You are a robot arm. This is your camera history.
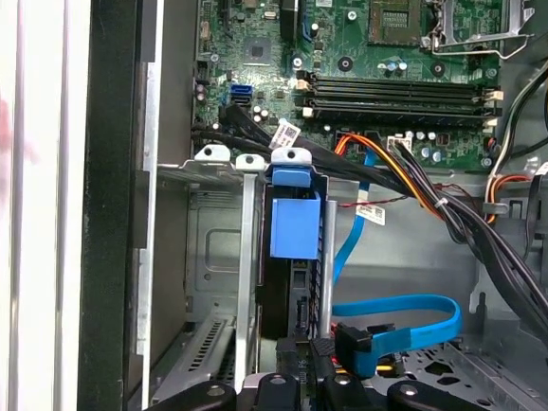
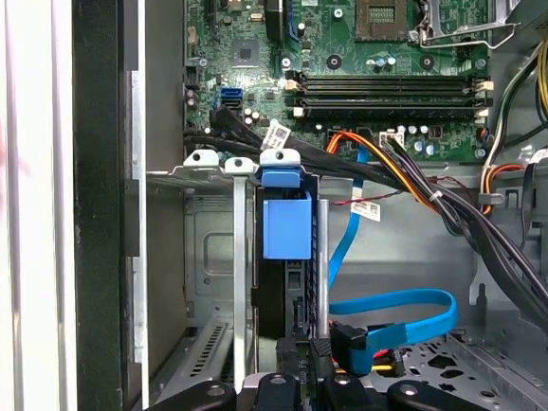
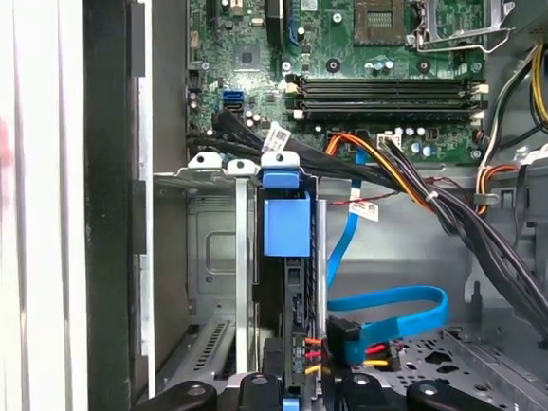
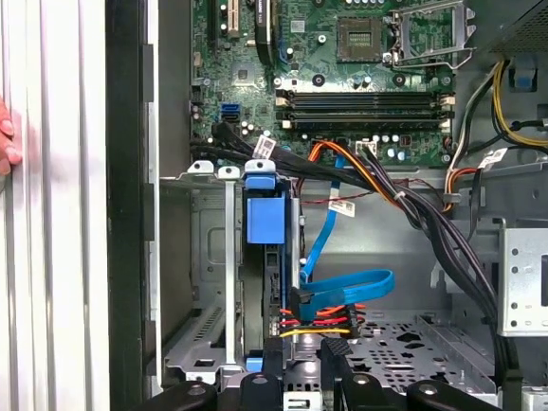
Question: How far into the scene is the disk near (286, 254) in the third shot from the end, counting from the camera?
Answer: 16.4 cm

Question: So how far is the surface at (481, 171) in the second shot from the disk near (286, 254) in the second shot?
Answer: 22.6 cm

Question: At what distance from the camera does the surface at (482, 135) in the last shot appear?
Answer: 35.6 cm

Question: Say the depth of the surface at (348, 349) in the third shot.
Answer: 13.1 cm

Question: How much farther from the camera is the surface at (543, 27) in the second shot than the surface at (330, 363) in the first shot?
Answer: 13.7 cm

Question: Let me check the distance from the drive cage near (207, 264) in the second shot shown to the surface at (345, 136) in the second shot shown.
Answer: 15.4 cm

